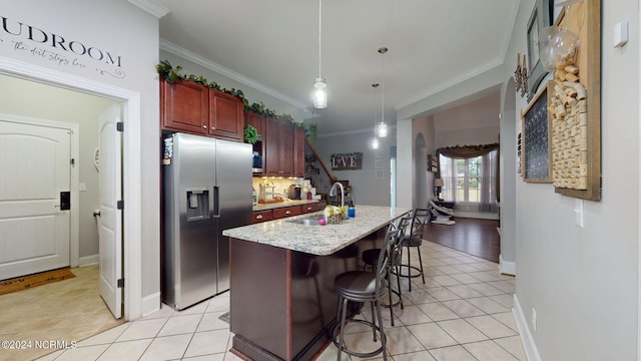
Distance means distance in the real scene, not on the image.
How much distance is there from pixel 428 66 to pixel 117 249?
436 centimetres

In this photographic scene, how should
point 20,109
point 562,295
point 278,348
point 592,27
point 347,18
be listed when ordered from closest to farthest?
1. point 592,27
2. point 562,295
3. point 278,348
4. point 347,18
5. point 20,109

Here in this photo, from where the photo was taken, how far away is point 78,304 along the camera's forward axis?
103 inches

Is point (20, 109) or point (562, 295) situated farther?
point (20, 109)

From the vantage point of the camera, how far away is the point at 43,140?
138 inches

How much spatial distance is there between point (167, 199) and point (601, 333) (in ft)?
10.3

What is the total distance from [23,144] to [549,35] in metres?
5.46

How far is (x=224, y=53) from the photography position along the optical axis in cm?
330

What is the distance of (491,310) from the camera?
2533 mm

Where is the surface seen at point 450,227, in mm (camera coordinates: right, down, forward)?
(3645, 1309, 7082)

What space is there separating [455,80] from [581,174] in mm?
3659

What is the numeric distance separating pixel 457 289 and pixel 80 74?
429 cm

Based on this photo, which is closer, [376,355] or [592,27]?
[592,27]

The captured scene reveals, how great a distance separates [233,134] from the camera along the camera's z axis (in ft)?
10.6

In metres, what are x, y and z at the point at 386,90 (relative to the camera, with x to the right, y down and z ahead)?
(1.20, -1.64, 4.61)

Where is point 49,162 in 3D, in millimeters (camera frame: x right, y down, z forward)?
(-3817, -247, 3551)

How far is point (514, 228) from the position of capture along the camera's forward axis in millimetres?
3373

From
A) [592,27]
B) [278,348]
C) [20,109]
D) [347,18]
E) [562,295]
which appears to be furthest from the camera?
[20,109]

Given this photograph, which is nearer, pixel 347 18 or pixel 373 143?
pixel 347 18

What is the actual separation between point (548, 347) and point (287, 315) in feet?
5.12

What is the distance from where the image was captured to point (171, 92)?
8.52 feet

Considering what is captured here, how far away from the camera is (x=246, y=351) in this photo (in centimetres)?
182

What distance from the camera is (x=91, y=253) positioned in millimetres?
3896
